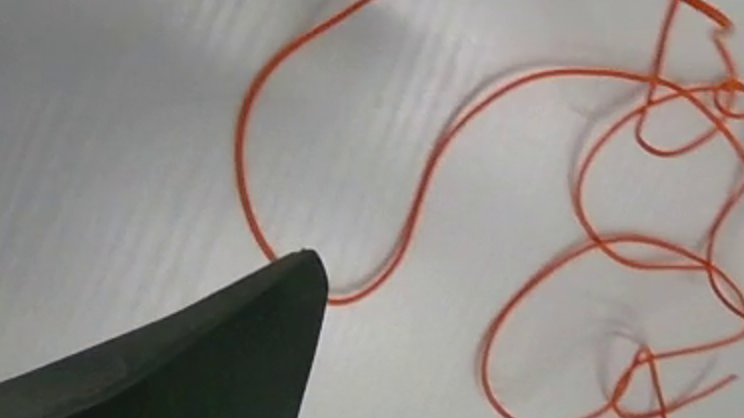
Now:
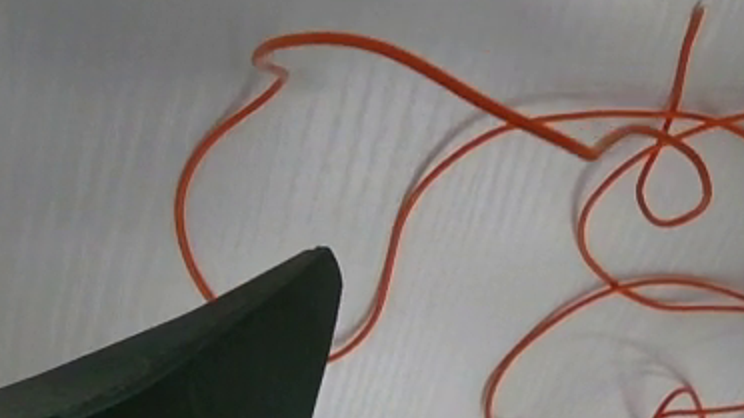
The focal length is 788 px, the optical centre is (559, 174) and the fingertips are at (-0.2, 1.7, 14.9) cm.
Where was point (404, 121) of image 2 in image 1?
[449, 64]
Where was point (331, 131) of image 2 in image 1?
[388, 65]
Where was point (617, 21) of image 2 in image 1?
out of view
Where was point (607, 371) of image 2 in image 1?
[583, 329]
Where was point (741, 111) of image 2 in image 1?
[703, 84]
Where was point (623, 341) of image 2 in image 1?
[598, 298]
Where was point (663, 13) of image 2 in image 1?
out of view
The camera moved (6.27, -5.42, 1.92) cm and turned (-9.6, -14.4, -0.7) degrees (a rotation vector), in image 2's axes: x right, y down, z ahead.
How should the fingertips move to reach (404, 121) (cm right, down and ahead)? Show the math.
Same point in image 1: (449, 64)
Lens distortion: small
Without the rotation = (449, 64) rotated by (9.6, 14.4, 0.7) degrees = (650, -75)
Parallax in x = 650 − 404 = 246 px
Pixels from centre = 650 − 559 = 91 px
Depth = (focal length × move right − pixels from centre × move ahead) ÷ parallax = (788 × 6.27 − 91 × 1.92) ÷ 246 = (4940.76 − 174.72) ÷ 246 = 4766.04 ÷ 246 = 19.4 cm
Right of the camera = (x − centre x) × depth ÷ focal length = (404 − 559) × 19.4 ÷ 788 = -3.8 cm
Down from the camera = (y − centre y) × depth ÷ focal length = (121 − 174) × 19.4 ÷ 788 = -1.3 cm
From the fingertips = (right, down, depth) − fingertips = (-3.8, -1.3, 19.4) − (-0.2, 1.7, 14.9) = (-3.6, -3.0, 4.5) cm
Would closing now pinch that exact spot? no
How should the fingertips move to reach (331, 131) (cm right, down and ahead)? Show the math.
Same point in image 1: (388, 65)
Lens distortion: small
Without the rotation = (388, 65) rotated by (9.6, 14.4, 0.7) degrees = (589, -72)
Parallax in x = 589 − 331 = 258 px
Pixels from centre = 589 − 559 = 30 px
Depth = (focal length × move right − pixels from centre × move ahead) ÷ parallax = (788 × 6.27 − 30 × 1.92) ÷ 258 = (4940.76 − 57.6) ÷ 258 = 4883.16 ÷ 258 = 18.9 cm
Right of the camera = (x − centre x) × depth ÷ focal length = (331 − 559) × 18.9 ÷ 788 = -5.5 cm
Down from the camera = (y − centre y) × depth ÷ focal length = (131 − 174) × 18.9 ÷ 788 = -1.0 cm
From the fingertips = (right, down, depth) − fingertips = (-5.5, -1.0, 18.9) − (-0.2, 1.7, 14.9) = (-5.3, -2.7, 4.0) cm
Would closing now pinch that exact spot? no
